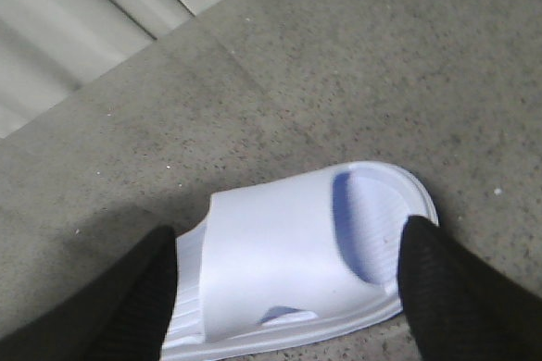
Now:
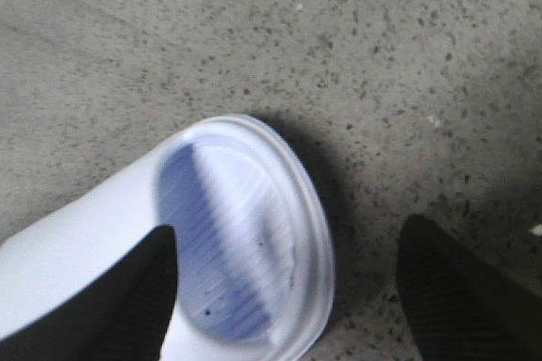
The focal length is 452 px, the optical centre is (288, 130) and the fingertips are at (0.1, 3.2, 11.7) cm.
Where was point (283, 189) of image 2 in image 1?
[415, 211]
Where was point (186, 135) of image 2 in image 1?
[351, 165]
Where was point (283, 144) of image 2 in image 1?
[420, 186]
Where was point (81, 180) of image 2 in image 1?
[242, 181]
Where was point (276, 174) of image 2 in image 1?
[412, 201]
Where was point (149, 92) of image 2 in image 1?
[313, 137]
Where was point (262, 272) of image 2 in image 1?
[384, 257]
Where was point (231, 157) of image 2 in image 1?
[378, 187]
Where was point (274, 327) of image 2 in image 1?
[388, 284]
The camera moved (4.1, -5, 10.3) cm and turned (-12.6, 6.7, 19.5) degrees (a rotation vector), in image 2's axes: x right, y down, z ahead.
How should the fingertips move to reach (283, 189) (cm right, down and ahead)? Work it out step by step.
Same point in image 1: (415, 211)
Lens distortion: small
With the camera's turn undone = (415, 211) rotated by (12.6, -6.7, -19.5) degrees = (362, 75)
Shift in y = 75 - 189 = -114 px
Pixels from centre = 75 - 130 = -55 px
Depth = (focal length · move down - pixels from centre · move ahead) / shift = (452 · (-5) - (-55) · 10.3) / (-114) = (-2260 - (-566.5)) / (-114) = -1693.5 / (-114) = 14.9 cm
Right of the camera = (x - centre x) · depth / focal length = (283 - 288) · 14.9 / 452 = -0.2 cm
Down from the camera = (y - centre y) · depth / focal length = (189 - 130) · 14.9 / 452 = 1.9 cm
From the fingertips = (right, down, depth) - fingertips = (-0.2, 1.9, 14.9) - (0.1, 3.2, 11.7) = (-0.3, -1.3, 3.2) cm
Between the fingers? no
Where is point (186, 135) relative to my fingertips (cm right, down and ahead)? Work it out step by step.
Same point in image 1: (351, 165)
Lens distortion: small
With the camera's turn undone = (351, 165) rotated by (12.6, -6.7, -19.5) degrees = (290, 53)
Shift in x = 290 - 186 = 104 px
Pixels from centre = 290 - 288 = 2 px
Depth = (focal length · move right - pixels from centre · move ahead) / shift = (452 · 4.1 - 2 · 10.3) / 104 = (1853.2 - 20.6) / 104 = 1832.6 / 104 = 17.6 cm
Right of the camera = (x - centre x) · depth / focal length = (186 - 288) · 17.6 / 452 = -4.0 cm
Down from the camera = (y - centre y) · depth / focal length = (135 - 130) · 17.6 / 452 = 0.2 cm
From the fingertips = (right, down, depth) - fingertips = (-4.0, 0.2, 17.6) - (0.1, 3.2, 11.7) = (-4.1, -3.0, 5.9) cm
Between the fingers? no
